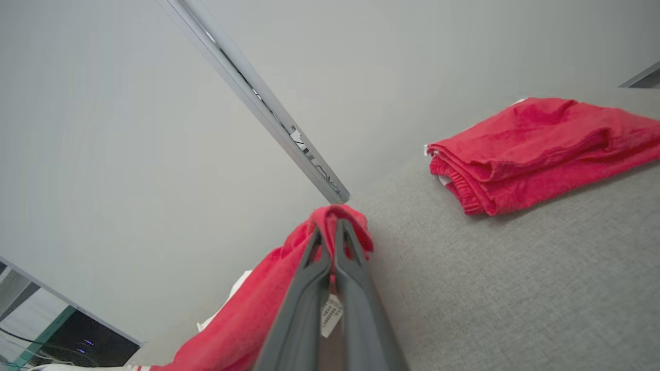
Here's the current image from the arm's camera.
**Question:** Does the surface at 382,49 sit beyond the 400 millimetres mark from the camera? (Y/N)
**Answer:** Y

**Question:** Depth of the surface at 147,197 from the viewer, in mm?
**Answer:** 731 millimetres

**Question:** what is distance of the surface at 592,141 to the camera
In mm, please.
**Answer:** 184 millimetres

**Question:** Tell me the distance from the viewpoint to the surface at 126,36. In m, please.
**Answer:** 0.559 metres

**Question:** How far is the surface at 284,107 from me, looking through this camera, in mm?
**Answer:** 656 millimetres

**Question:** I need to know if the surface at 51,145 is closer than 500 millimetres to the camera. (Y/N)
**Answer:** N

